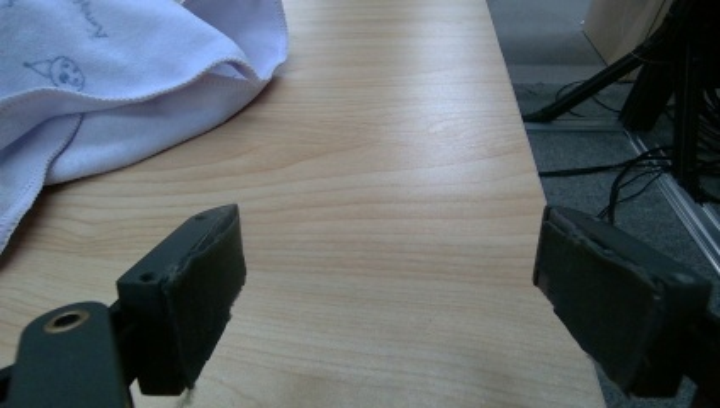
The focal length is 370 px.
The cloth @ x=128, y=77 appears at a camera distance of 0.205 m.
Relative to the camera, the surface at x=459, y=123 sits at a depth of 0.215 m.
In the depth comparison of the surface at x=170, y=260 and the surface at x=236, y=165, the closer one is the surface at x=170, y=260.
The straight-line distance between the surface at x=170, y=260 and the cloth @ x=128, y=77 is 0.185 m.
